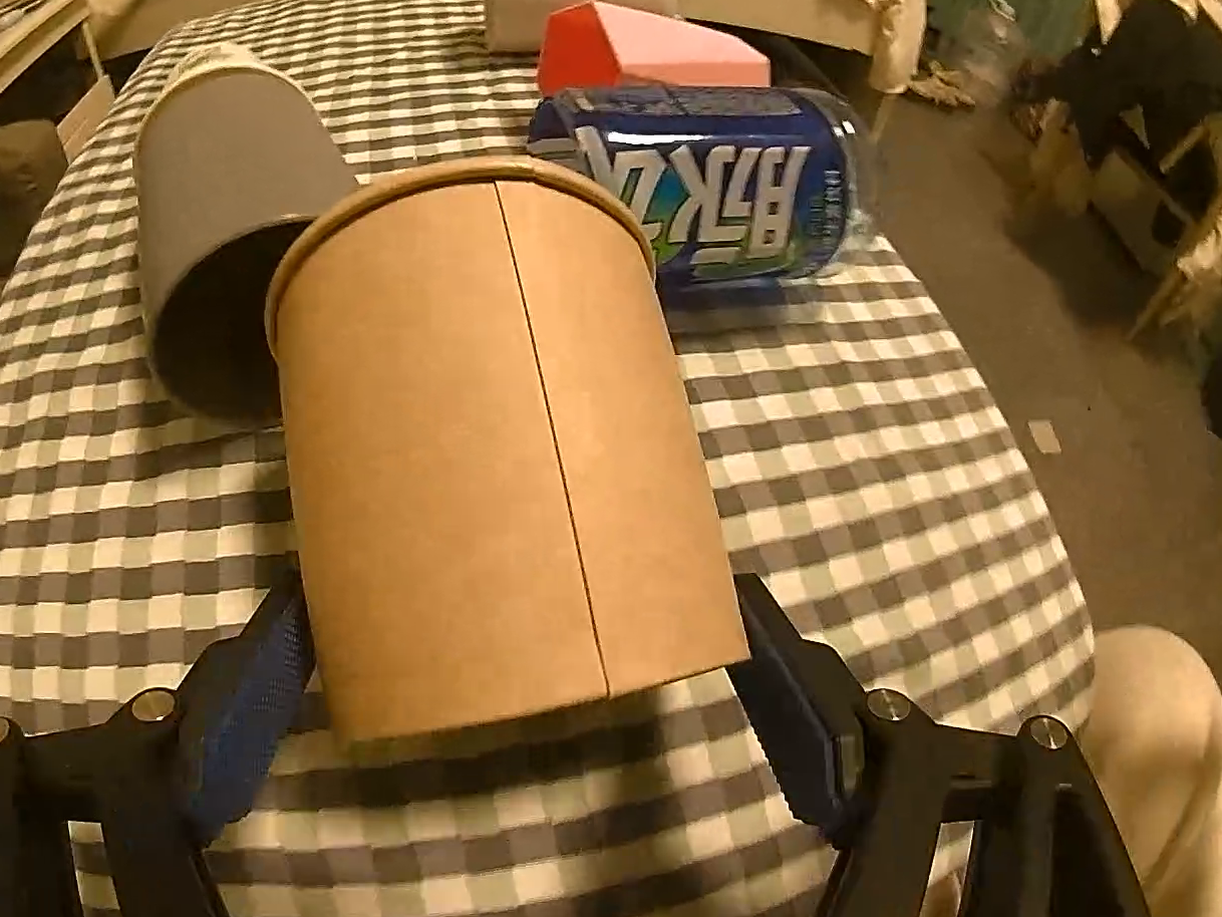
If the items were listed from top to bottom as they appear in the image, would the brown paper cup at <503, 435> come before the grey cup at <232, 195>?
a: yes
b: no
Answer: b
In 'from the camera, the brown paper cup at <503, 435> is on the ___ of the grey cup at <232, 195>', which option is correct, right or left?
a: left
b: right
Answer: b
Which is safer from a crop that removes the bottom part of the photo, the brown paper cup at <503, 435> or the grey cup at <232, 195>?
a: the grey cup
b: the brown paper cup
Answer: a
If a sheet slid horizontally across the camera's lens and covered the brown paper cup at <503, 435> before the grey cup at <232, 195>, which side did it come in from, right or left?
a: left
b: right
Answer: b
